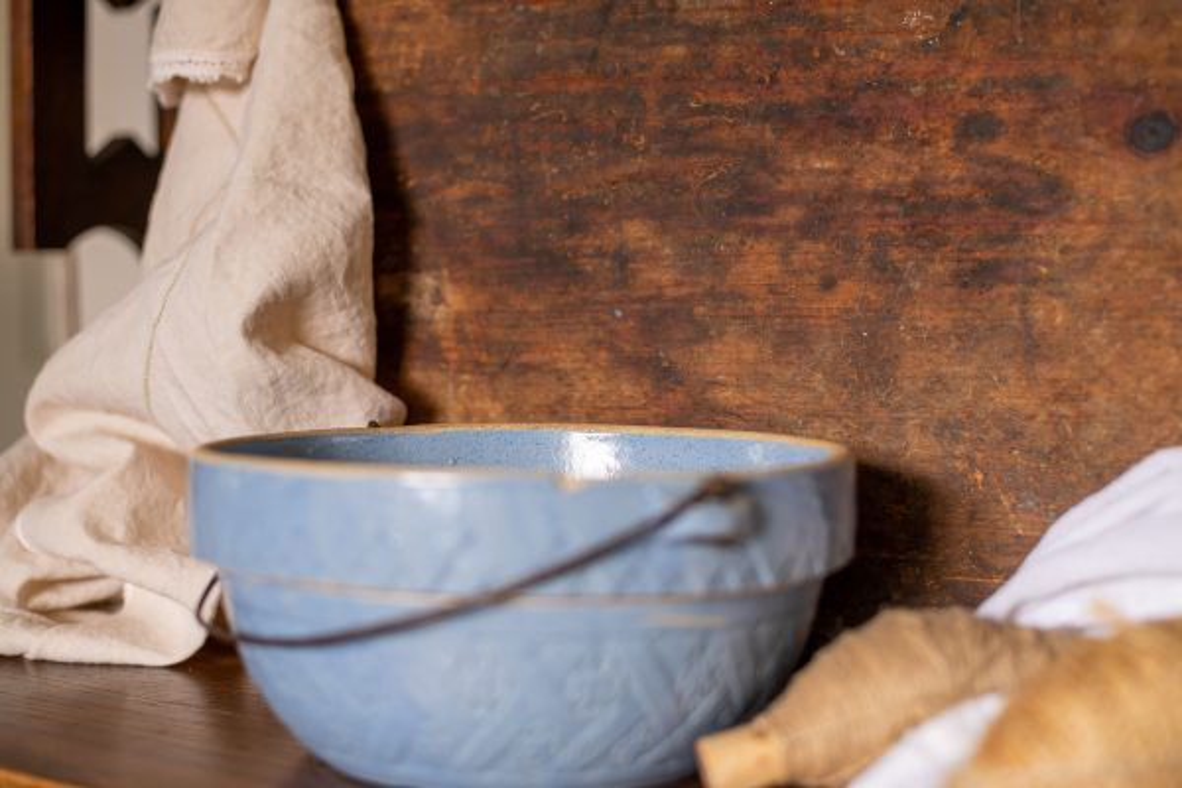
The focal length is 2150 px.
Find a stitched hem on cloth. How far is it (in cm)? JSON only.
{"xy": [196, 71], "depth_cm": 102.4}
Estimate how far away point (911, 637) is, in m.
0.747
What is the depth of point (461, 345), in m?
1.026
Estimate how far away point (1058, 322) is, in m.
0.890
